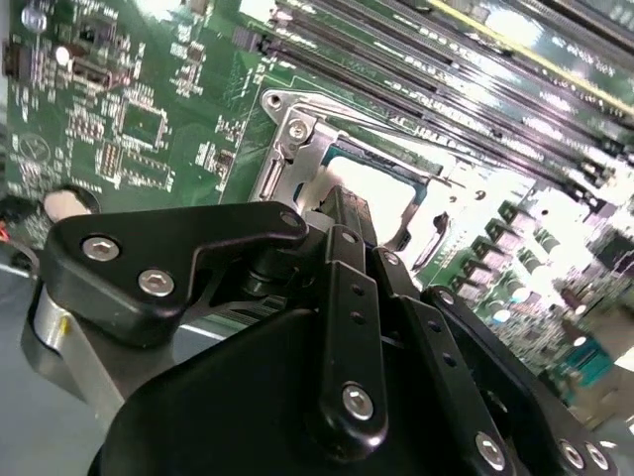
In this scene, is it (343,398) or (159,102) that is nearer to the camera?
(343,398)

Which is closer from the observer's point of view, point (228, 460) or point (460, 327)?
point (228, 460)

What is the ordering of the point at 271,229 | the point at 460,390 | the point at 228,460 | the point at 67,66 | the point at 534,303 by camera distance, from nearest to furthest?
the point at 228,460 < the point at 460,390 < the point at 271,229 < the point at 67,66 < the point at 534,303

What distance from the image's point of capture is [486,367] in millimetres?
99

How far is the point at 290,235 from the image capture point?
106mm

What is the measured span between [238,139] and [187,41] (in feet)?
0.128

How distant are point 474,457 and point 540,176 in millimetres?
134

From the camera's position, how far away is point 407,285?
115 mm

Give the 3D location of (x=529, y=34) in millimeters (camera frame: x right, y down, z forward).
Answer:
(75, -70, 136)

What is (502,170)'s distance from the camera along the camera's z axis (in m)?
0.161

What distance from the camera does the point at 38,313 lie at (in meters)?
0.075

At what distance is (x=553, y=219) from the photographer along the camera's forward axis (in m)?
0.174

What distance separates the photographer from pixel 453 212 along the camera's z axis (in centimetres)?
16.9

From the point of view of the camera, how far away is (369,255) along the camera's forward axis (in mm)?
125

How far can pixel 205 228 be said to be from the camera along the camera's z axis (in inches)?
3.59

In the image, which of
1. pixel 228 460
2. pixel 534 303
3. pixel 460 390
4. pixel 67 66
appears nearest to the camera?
pixel 228 460

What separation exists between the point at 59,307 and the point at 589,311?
0.227m

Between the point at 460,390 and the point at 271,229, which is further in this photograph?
the point at 271,229

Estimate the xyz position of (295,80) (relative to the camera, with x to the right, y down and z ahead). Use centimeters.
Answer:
(-0.7, -5.8, 14.6)

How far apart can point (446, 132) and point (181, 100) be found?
0.103m

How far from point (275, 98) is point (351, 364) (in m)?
0.113

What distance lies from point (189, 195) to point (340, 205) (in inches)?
2.78

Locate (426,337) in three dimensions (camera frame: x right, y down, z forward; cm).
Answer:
(2.4, 2.2, 8.7)
